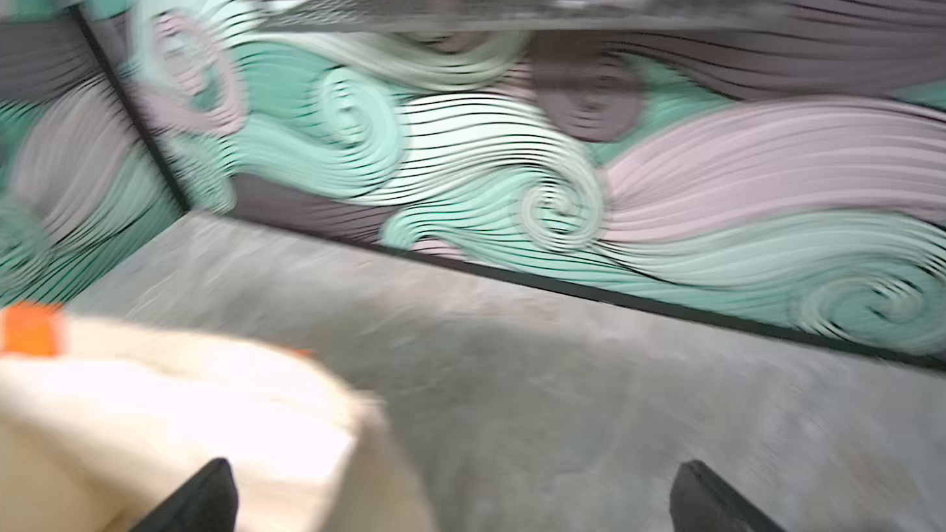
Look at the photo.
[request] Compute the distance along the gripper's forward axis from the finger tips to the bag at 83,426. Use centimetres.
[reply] I'd say 11.6cm.
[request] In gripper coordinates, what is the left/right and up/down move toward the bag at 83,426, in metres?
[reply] Shift 0.211m to the left and 0.115m down.
